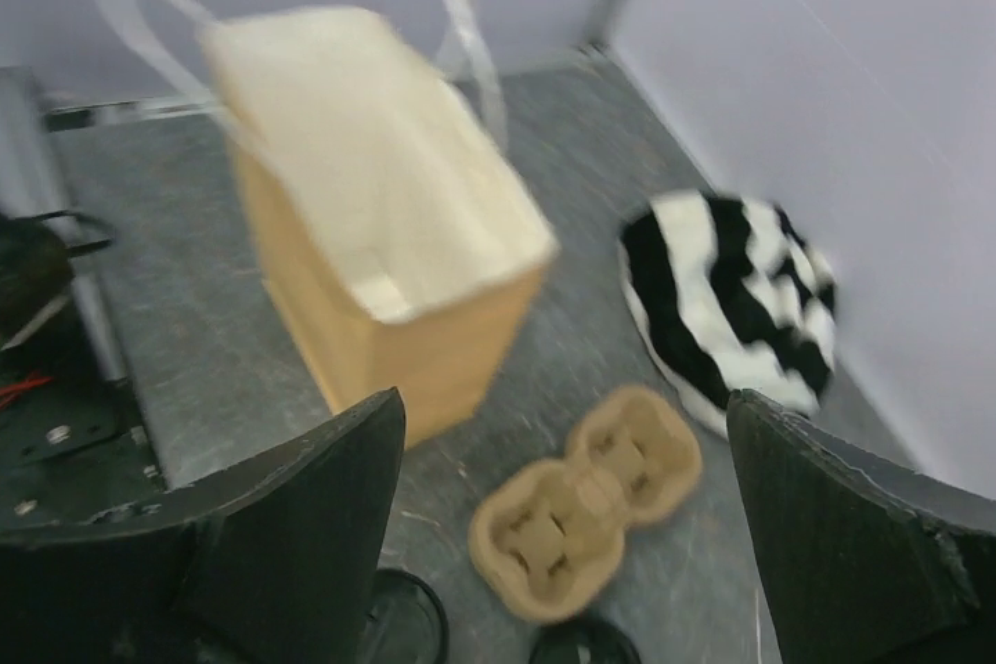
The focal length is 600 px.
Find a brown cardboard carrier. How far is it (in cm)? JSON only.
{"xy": [547, 533], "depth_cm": 49.4}
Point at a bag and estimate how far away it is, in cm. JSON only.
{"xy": [404, 242], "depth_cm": 51.3}
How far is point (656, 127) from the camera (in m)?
0.85
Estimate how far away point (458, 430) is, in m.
0.55
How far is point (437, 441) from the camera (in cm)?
54.0
